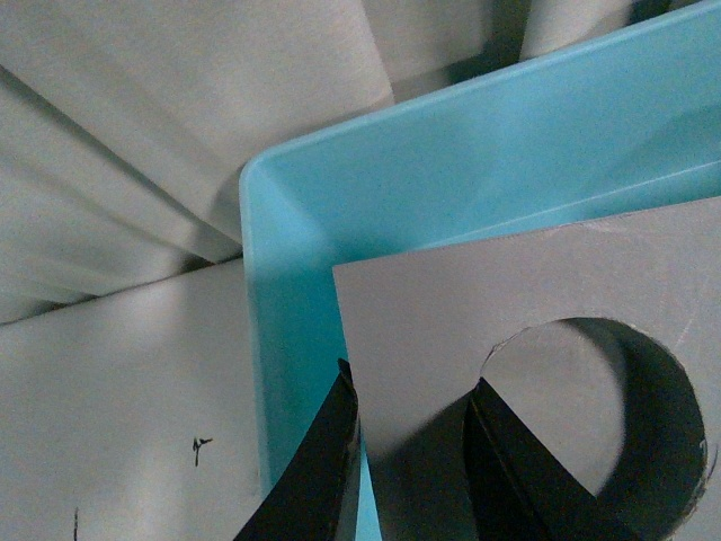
The camera sees pixel (27, 409) at a depth of thirty centimetres.
Comparing how far pixel (312, 63) and pixel (406, 352) are from the camera, the farther is pixel (312, 63).
The depth at pixel (558, 209) is twenty-five centimetres.
Seen from the camera, of pixel (358, 63) and pixel (670, 171) the further one is pixel (670, 171).
